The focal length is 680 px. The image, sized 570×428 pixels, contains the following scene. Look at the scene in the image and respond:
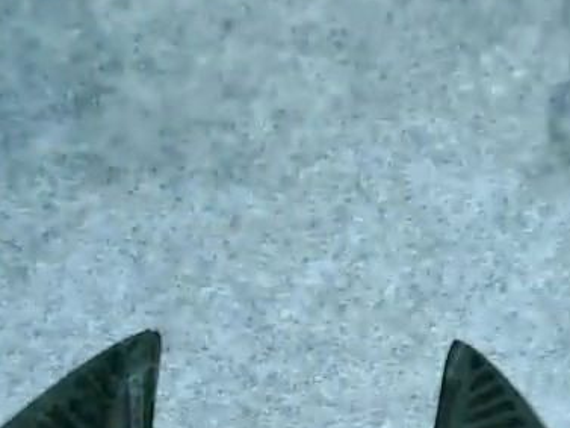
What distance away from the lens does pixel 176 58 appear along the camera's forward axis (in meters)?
0.17

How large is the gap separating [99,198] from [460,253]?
3.95 inches

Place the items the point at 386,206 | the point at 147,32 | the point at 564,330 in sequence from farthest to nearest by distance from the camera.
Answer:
1. the point at 564,330
2. the point at 386,206
3. the point at 147,32

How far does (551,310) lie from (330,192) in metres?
0.08

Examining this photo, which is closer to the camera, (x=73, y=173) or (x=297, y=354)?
(x=73, y=173)

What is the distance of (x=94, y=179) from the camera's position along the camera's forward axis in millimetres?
167

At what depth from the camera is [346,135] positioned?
180 mm

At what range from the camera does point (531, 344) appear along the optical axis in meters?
0.21

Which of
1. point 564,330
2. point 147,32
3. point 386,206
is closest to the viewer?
point 147,32

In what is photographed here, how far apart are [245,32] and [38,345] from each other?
97 millimetres

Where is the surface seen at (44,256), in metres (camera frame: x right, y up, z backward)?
(-0.061, -0.011, -0.169)

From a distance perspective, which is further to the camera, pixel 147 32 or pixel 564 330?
pixel 564 330

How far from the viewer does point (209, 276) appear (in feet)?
0.59

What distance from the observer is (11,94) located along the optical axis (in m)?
0.16

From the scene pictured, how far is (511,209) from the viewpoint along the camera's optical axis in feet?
0.64

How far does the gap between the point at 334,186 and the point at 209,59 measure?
0.153 ft

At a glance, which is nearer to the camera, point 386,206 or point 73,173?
point 73,173

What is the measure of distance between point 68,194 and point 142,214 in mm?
19

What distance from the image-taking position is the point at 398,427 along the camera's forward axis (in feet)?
0.67

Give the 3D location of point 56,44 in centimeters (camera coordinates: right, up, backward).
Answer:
(-5.4, 4.0, -15.8)

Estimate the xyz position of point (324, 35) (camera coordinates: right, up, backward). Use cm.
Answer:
(1.0, 4.5, -17.3)

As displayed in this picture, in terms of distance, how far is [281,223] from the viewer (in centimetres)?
18.2

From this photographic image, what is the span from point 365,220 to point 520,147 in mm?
47
